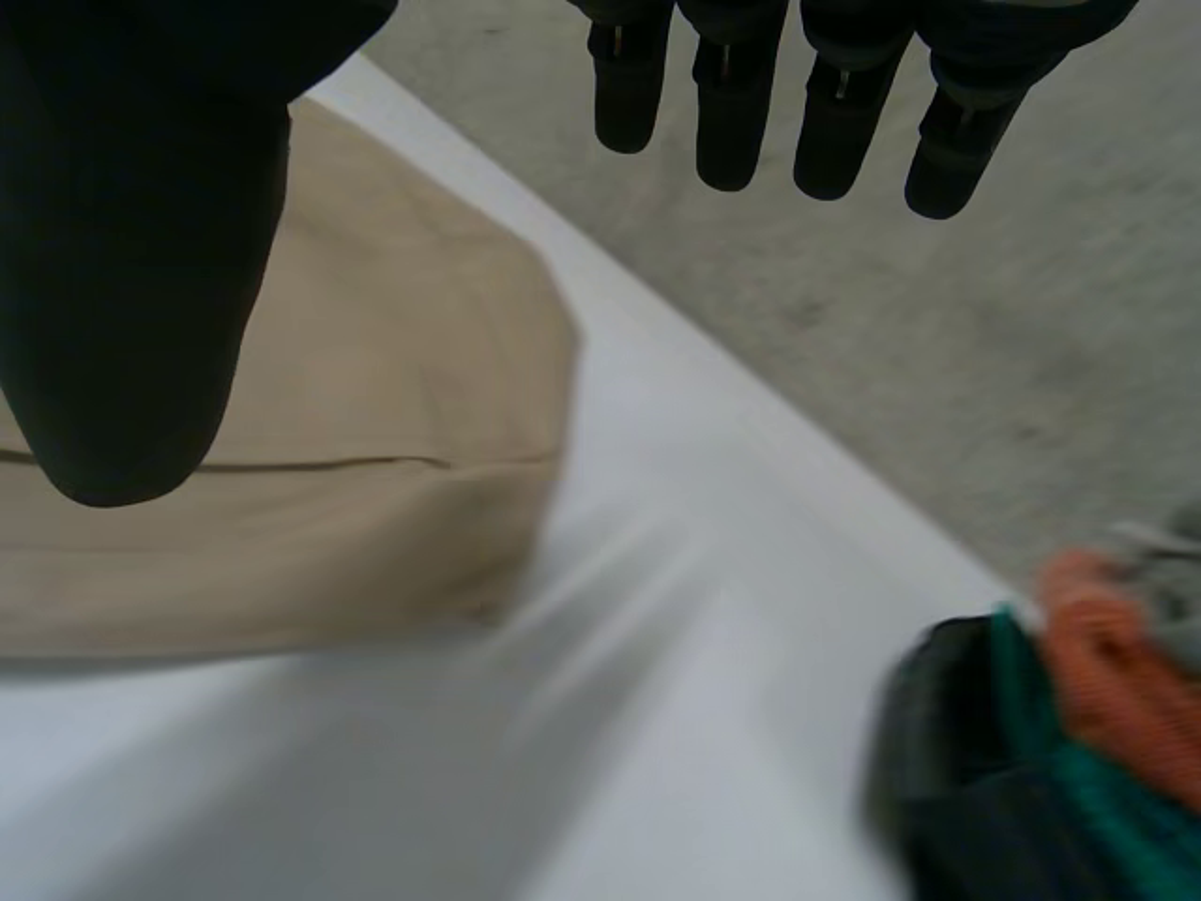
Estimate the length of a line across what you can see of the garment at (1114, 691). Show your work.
True size: about 3.8 cm
Edges: (1066, 724), (1165, 659)
Size in the image = sqrt((1165 - 1066)^2 + (724 - 659)^2) = 118 px
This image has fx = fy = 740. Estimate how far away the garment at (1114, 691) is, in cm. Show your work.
Distance from the camera = focal length * true size / size in the image = 740 * 3.8 / 118 = 23.8 cm
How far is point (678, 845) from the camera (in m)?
0.23
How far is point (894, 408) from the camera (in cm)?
63.4
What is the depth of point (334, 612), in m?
0.22
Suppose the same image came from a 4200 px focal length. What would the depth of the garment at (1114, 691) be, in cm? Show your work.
Distance from the camera = focal length * true size / size in the image = 4200 * 3.8 / 118 = 135.3 cm
